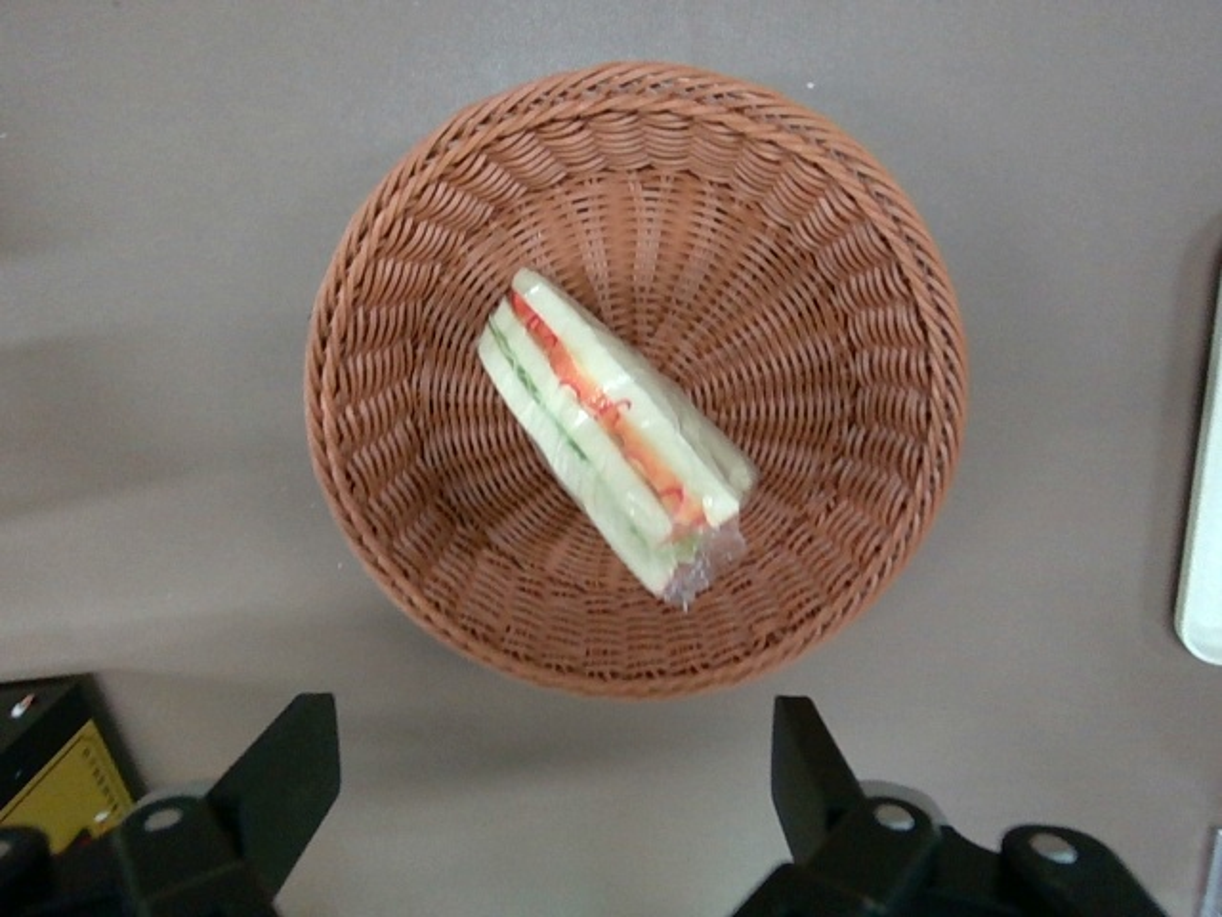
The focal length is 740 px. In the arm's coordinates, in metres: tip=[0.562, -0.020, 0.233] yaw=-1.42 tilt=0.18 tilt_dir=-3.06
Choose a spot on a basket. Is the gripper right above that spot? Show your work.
Basket: at (707, 211)
Going straight down, the gripper lands at: (586, 491)
Gap right in the picture ≈ 0.054 m
Gap up in the picture ≈ 0.100 m
Picture right, in the arm's axes = (cos(yaw), sin(yaw)) = (cos(-1.42), sin(-1.42)) = (0.150, -0.989)
Picture up, in the arm's axes = (-sin(yaw), cos(yaw)) = (0.989, 0.150)
Move = gap right × picture right + gap up × picture up = 0.054 × (0.150, -0.989) + 0.100 × (0.989, 0.150) = (0.107, -0.038) m
Target = tip + move = (0.562, -0.020) + (0.107, -0.038) = (0.669, -0.058) m
Length of the move = √(0.107² + (-0.038)²) = 0.114 m
Lined up (within 0.02 m)? 0.114 ≥ 0.02, so no
